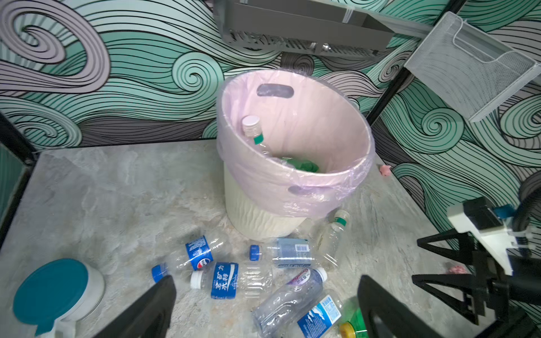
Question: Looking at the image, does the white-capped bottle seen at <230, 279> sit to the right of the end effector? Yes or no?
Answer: no

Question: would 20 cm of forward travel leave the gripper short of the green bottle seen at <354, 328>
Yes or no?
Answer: no

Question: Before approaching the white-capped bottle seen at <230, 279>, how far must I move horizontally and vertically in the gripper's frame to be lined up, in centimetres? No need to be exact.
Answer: 7 cm to the left; 25 cm down

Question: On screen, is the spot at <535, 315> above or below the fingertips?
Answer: below

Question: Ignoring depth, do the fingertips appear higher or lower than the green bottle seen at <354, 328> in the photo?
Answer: higher

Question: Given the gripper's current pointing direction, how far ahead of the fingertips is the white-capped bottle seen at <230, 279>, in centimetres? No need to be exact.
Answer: around 18 cm

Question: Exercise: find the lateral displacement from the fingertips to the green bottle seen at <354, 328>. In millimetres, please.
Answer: 183 mm to the right

